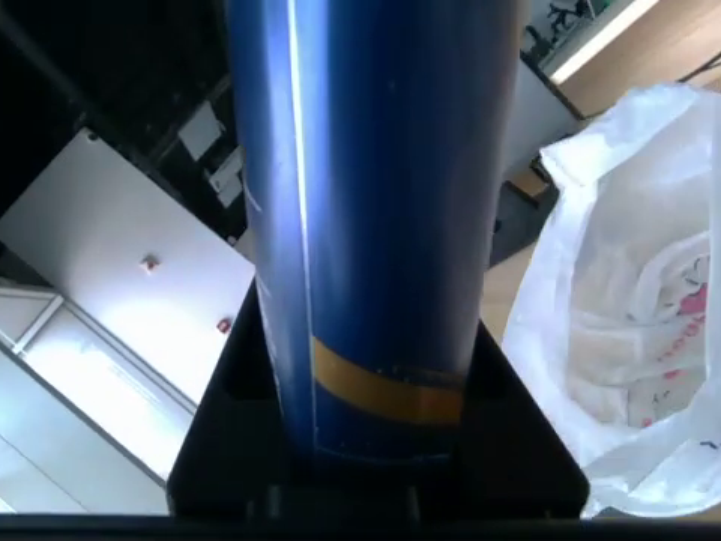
closer to camera: pixel x=546, y=313 or pixel x=669, y=99?
[a] pixel x=669, y=99 [b] pixel x=546, y=313
Answer: a
From the camera, how far is pixel x=655, y=139?
[a] 797 mm [b] 393 mm
Answer: b
How far away does pixel x=675, y=275 sit from the point where this was shot?
[a] 262 mm [b] 451 mm [c] 89 mm [d] 153 mm
Answer: b
What's the length of the vector from pixel x=546, y=313 to pixel x=265, y=474?
[a] 666 mm [b] 463 mm
Answer: b
